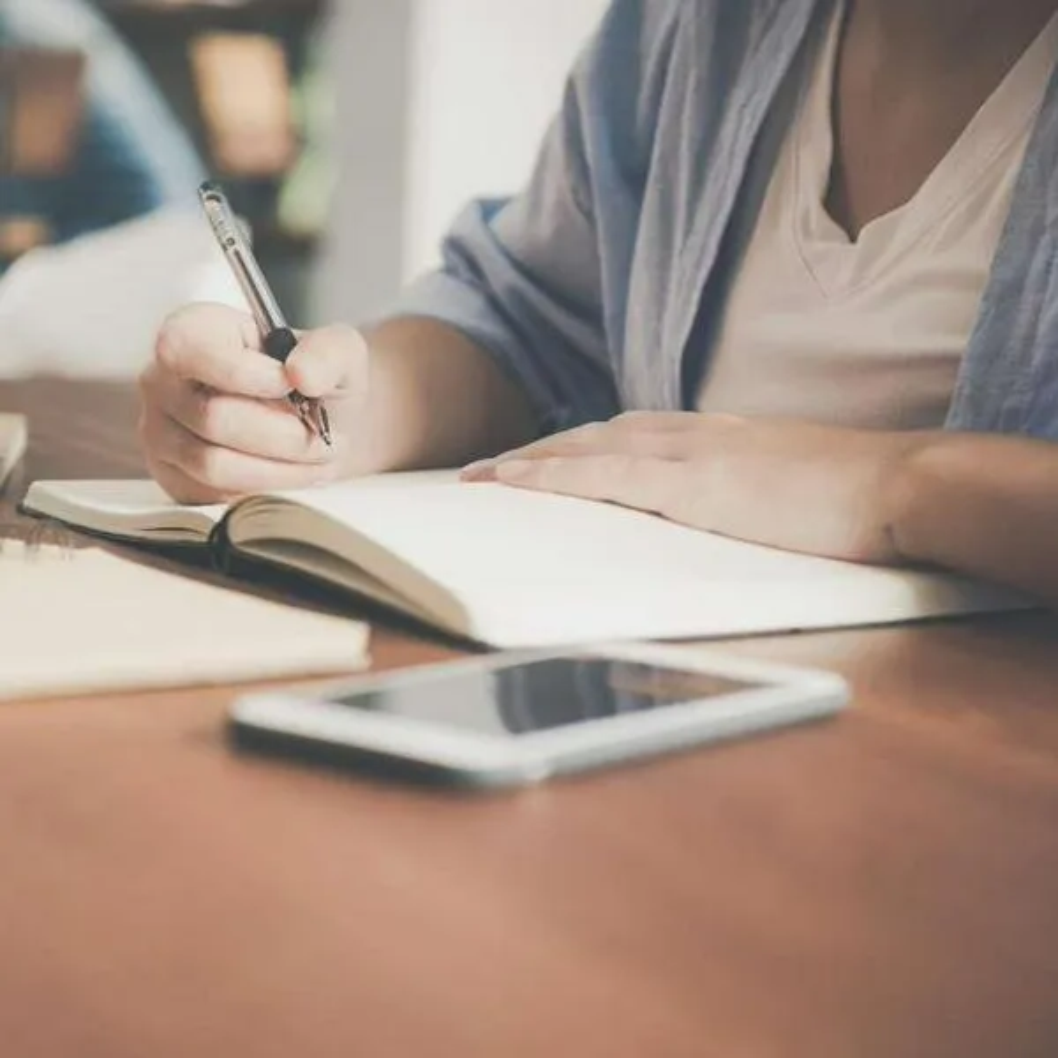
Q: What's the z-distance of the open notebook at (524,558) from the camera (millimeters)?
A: 897 mm
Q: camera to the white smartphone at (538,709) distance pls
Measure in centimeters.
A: 74.8 cm
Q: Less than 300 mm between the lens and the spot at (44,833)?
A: Nope
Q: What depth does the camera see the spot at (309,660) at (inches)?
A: 32.0 in
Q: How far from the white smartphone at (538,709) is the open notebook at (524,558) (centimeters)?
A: 15.3 cm
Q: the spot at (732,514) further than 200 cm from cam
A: Nope
